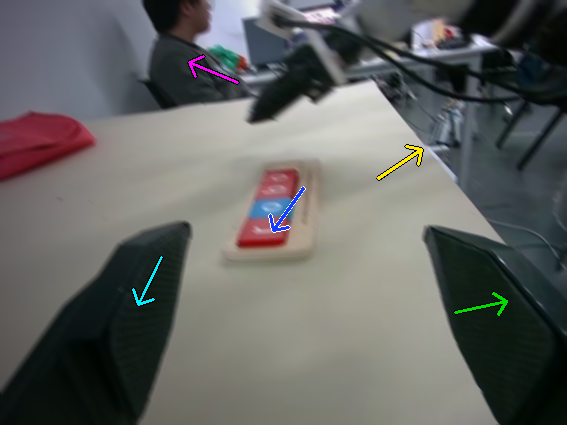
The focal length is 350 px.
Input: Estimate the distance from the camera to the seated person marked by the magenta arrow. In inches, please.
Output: 36.1
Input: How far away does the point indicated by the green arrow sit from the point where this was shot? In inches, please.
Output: 2.6
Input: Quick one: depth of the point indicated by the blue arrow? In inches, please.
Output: 8.6
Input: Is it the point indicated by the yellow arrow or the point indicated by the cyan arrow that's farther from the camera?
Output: point indicated by the yellow arrow
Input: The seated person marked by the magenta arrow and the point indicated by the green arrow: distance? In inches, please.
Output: 39.1
